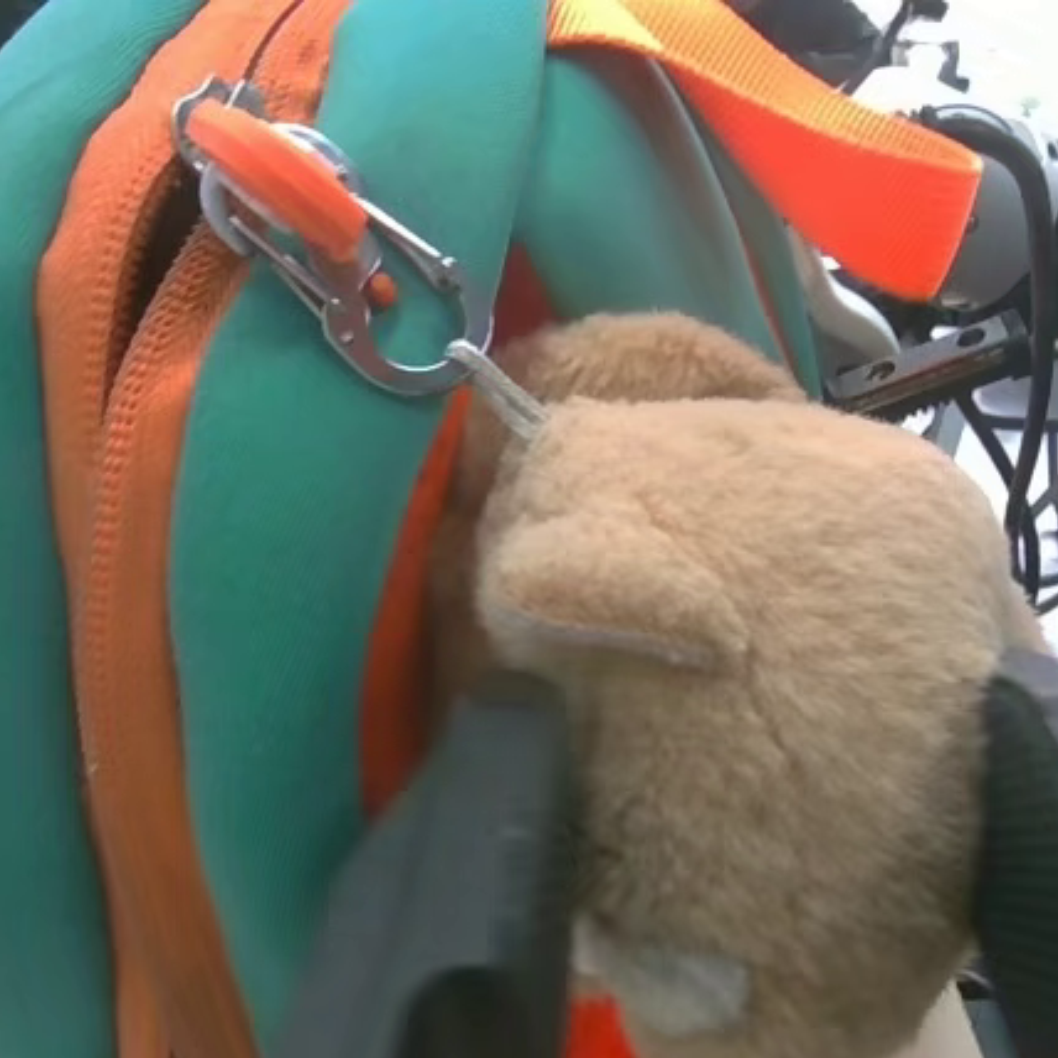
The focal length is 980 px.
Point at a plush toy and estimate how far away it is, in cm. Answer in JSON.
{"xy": [762, 594], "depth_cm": 8.3}
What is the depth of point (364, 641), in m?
0.09
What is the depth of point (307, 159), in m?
0.09
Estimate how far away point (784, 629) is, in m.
0.08
